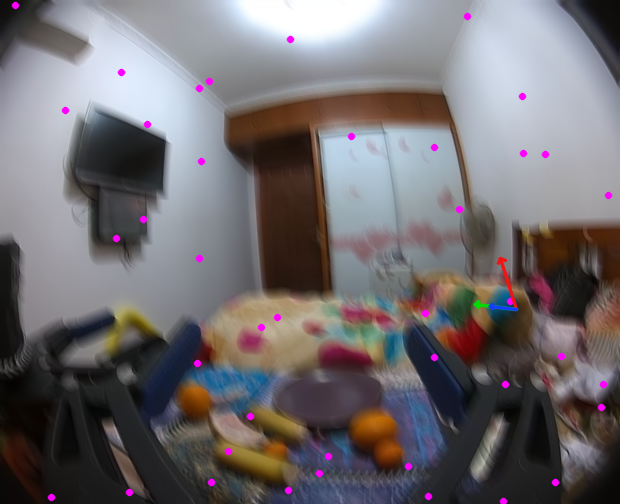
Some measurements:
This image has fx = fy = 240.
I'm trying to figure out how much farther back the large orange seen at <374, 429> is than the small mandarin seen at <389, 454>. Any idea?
Estimated 0.04 meters.

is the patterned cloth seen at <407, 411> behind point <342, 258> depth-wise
no

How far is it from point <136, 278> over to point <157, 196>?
~0.60 meters

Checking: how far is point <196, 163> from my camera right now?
Maybe 1.93 meters.

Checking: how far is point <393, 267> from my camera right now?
Its depth is about 1.83 meters.

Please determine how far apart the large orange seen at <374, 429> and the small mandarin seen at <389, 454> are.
approx 0.04 meters

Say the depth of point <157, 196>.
I'd estimate 1.45 meters.

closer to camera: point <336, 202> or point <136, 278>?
That would be point <136, 278>.

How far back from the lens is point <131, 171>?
1.11 meters from the camera.

